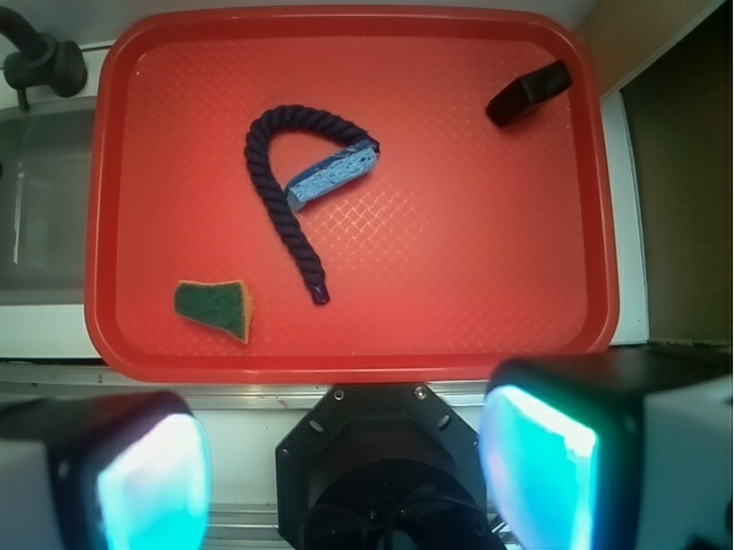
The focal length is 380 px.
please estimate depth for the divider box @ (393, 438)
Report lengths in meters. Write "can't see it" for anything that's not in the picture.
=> can't see it
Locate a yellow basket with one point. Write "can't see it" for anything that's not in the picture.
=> can't see it
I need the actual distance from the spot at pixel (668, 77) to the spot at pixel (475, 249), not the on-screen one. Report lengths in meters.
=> 0.205
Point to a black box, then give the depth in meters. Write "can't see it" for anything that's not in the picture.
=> (529, 93), 0.259 m
